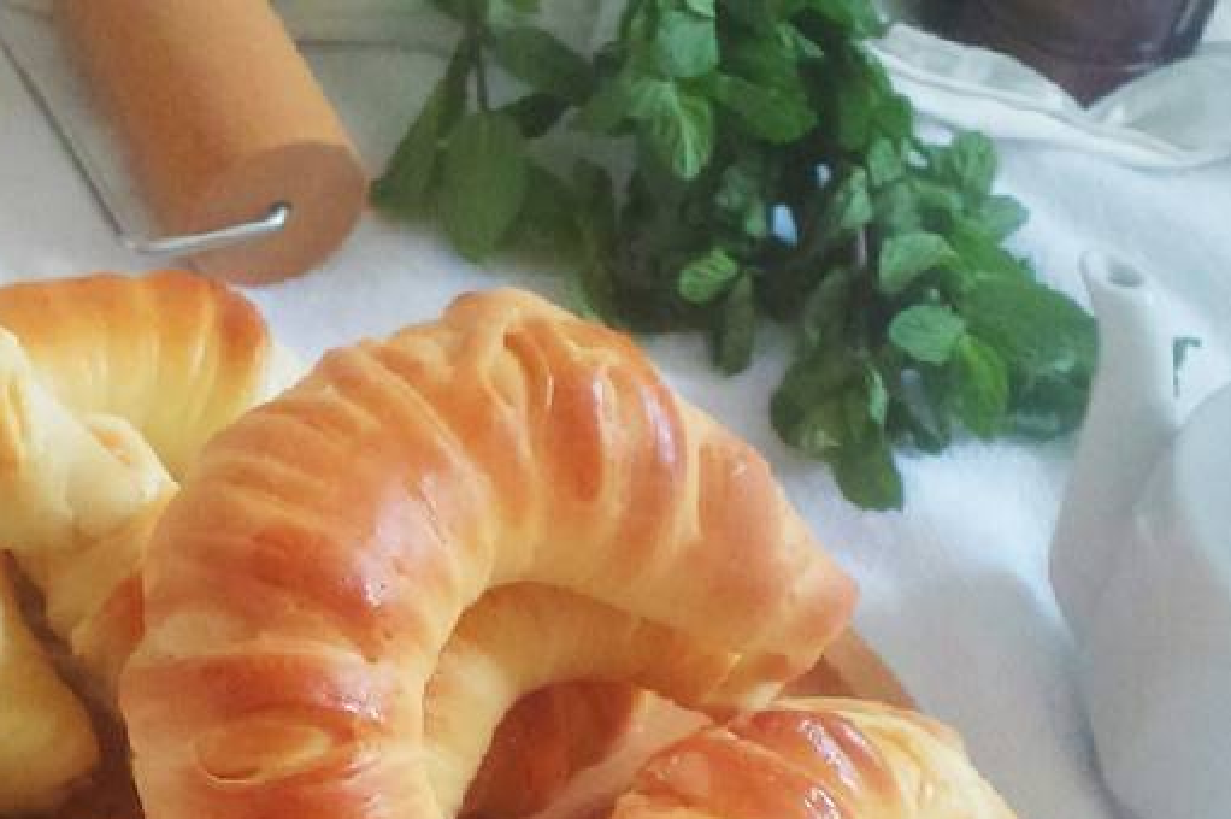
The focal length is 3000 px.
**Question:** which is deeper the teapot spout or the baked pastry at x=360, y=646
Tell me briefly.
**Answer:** The teapot spout is the more distant one.

